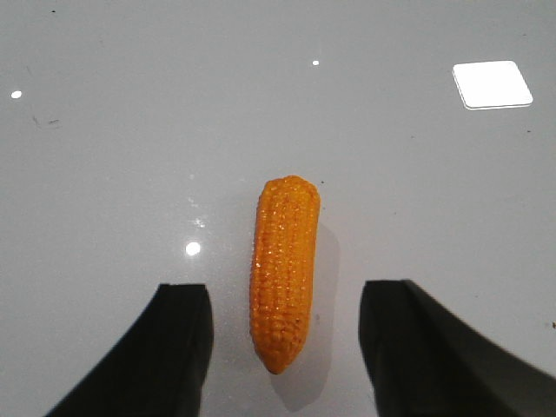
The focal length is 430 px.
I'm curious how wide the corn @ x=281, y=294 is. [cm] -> About 3.9 cm
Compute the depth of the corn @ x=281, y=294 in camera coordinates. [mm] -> About 261 mm
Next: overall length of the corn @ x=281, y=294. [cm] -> About 13.4 cm
